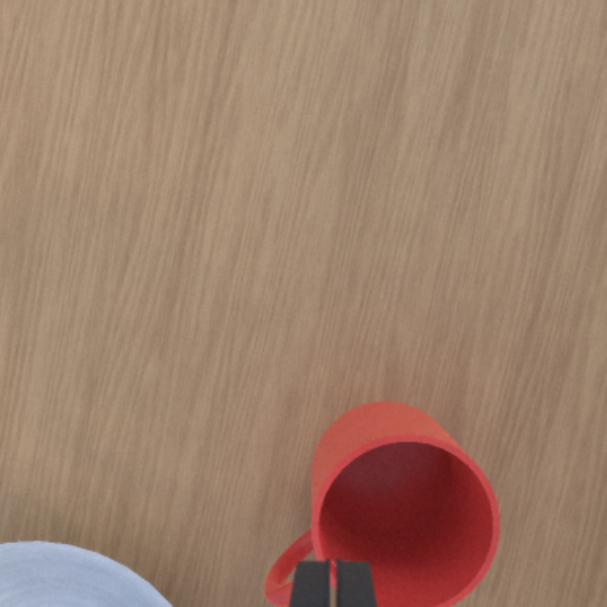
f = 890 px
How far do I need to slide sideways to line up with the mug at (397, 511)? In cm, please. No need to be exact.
right 3
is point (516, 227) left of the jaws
No
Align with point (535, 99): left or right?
right
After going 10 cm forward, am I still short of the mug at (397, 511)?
Yes
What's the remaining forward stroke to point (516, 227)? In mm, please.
320
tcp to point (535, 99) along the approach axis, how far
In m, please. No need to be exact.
0.34
